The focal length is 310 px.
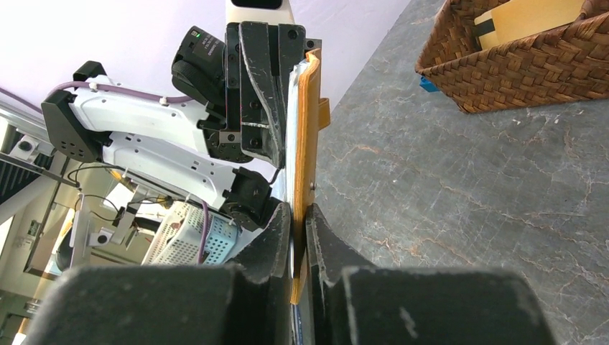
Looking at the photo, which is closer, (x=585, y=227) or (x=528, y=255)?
(x=585, y=227)

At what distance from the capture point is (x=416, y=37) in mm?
533

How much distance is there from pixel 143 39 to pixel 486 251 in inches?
29.67

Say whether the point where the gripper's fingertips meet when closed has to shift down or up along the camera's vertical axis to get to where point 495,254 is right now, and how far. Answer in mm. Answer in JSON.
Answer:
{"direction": "down", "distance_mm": 46}

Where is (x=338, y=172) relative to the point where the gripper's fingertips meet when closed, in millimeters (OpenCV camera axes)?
(64, -18, 396)

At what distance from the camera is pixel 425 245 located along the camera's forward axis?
0.998 feet

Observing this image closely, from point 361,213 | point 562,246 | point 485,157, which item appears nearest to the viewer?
point 562,246

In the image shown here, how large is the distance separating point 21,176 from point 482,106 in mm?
5663

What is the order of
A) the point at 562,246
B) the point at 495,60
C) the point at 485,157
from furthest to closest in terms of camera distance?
the point at 485,157 → the point at 495,60 → the point at 562,246

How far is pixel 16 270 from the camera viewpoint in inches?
161.93

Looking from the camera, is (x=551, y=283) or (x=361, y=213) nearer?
(x=551, y=283)

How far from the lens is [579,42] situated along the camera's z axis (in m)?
0.19

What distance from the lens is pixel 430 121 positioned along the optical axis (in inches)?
15.31

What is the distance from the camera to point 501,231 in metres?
0.24

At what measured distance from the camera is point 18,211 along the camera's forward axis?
4.25 meters

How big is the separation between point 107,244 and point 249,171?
598 millimetres

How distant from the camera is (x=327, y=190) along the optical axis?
0.55 metres

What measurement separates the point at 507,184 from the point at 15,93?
972 mm

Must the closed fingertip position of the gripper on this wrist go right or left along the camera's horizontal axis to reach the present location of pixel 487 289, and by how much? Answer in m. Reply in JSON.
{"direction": "right", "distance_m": 0.021}

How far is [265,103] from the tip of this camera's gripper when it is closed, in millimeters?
94

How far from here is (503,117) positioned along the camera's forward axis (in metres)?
0.29

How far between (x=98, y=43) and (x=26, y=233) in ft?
16.45

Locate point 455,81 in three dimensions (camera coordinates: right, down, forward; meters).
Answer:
(0.145, -0.087, 0.293)

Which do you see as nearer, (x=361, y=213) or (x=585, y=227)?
(x=585, y=227)

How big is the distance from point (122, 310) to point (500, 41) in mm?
385

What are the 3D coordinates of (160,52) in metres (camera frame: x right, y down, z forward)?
(-0.322, -0.273, 0.698)

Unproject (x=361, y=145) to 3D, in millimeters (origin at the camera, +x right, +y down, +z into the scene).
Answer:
(98, -47, 519)
